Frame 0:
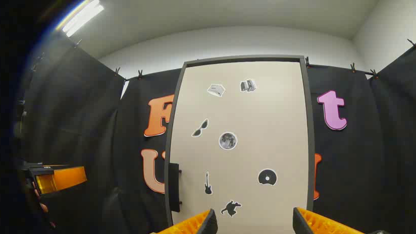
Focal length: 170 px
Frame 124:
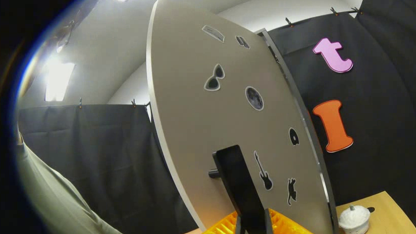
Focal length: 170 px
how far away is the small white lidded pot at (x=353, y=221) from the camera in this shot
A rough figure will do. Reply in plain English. 0.20 m, roughly.
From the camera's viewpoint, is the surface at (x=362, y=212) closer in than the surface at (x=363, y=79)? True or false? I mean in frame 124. True.
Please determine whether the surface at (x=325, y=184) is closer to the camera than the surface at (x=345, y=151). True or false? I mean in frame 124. True.
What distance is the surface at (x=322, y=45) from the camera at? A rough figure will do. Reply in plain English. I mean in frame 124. Roughly 0.49 m.
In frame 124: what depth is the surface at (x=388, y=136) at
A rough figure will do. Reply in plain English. The depth is 0.31 m.
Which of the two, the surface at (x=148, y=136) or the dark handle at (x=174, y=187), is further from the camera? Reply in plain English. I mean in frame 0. It would be the surface at (x=148, y=136).
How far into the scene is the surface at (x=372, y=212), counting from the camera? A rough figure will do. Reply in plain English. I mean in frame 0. Maybe 0.33 m.
